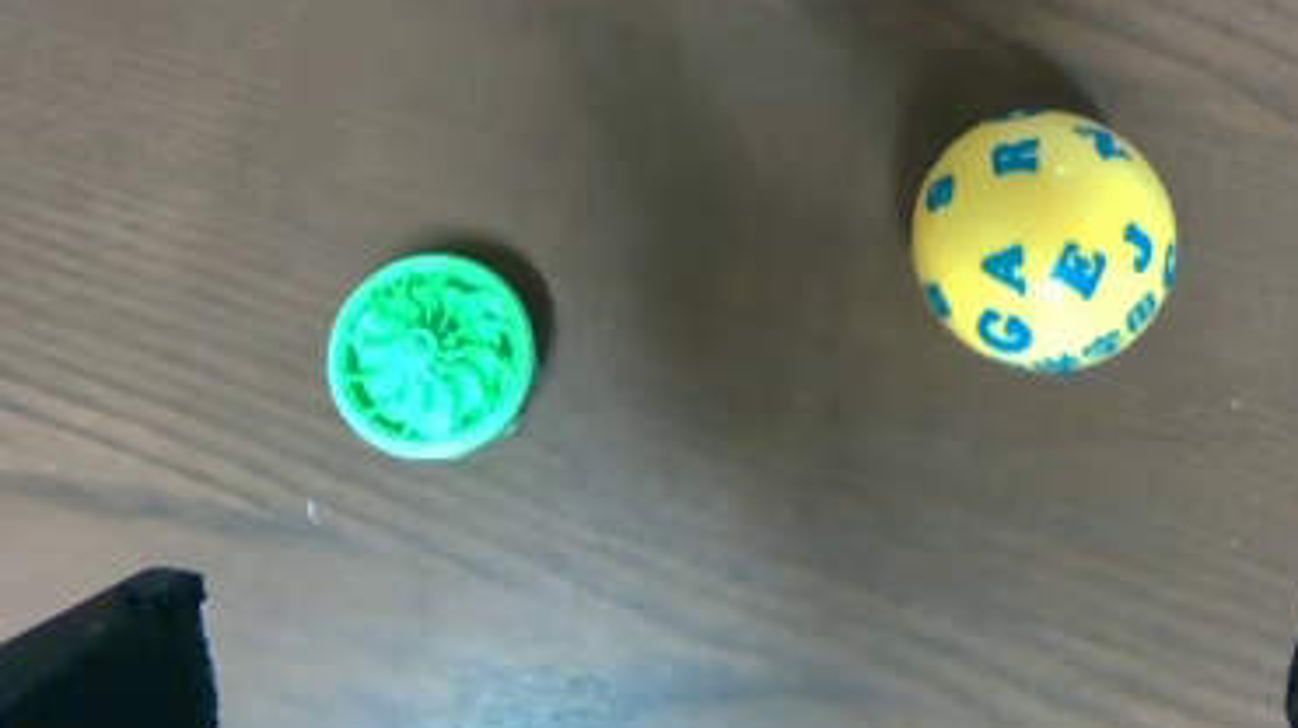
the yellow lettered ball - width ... 0.062 metres
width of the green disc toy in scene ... 0.052 metres
